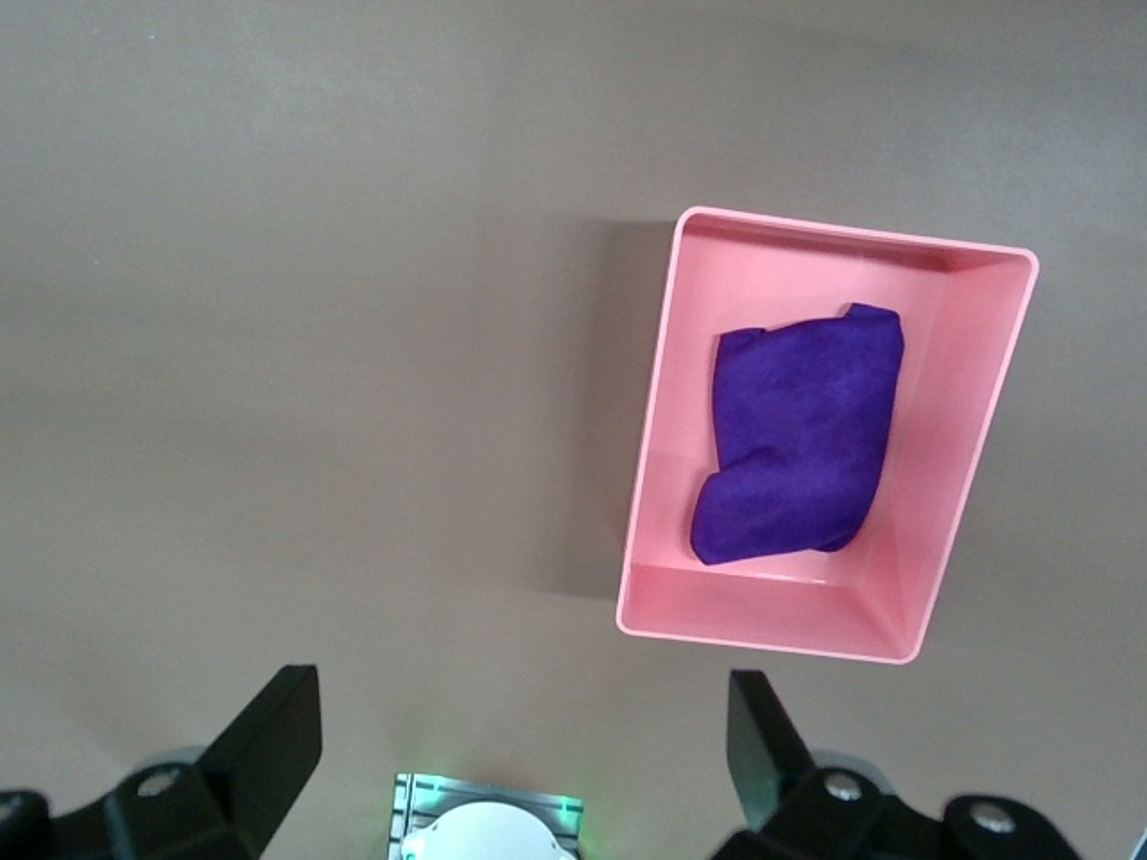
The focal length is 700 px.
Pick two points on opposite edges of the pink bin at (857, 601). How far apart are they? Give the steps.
Physical span ≈ 25.0 cm
Edges: (648, 414), (975, 464)
Apparent span = √((975 − 648)² + (464 − 414)²) = 331 px
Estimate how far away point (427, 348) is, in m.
0.577
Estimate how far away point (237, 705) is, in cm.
69.1
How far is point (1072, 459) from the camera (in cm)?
59.5
